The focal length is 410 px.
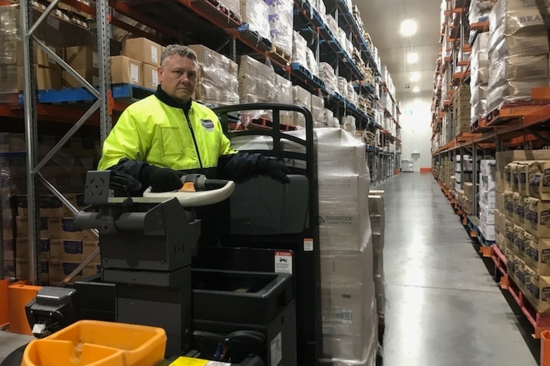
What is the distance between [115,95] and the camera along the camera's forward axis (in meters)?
2.88

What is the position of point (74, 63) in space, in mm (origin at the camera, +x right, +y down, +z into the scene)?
(-1532, -915, 3104)

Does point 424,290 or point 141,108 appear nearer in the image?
point 141,108

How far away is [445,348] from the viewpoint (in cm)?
279

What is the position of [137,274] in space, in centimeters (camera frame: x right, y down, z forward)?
(-42, 28, 124)

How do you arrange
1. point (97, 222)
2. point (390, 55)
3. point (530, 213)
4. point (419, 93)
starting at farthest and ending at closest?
point (419, 93) → point (390, 55) → point (530, 213) → point (97, 222)

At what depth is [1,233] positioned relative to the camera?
3.29 meters

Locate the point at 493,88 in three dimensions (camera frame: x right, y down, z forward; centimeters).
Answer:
(210, -90, 389)

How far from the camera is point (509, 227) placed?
3475 millimetres

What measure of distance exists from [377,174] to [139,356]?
1664 cm

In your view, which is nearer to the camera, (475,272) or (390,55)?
(475,272)

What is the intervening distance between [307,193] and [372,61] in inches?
546

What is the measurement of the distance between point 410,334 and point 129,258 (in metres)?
2.47

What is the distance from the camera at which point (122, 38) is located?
168 inches

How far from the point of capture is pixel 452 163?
11461 millimetres

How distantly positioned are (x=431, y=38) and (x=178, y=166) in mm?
18304

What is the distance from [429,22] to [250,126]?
43.7 feet

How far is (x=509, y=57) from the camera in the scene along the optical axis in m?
3.50

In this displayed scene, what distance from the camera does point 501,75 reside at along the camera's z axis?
11.9 ft

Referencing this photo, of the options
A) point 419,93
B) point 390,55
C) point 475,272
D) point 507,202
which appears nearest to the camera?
point 507,202

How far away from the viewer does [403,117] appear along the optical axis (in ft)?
101

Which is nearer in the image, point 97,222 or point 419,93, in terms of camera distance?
point 97,222

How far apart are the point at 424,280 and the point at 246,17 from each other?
3.43m
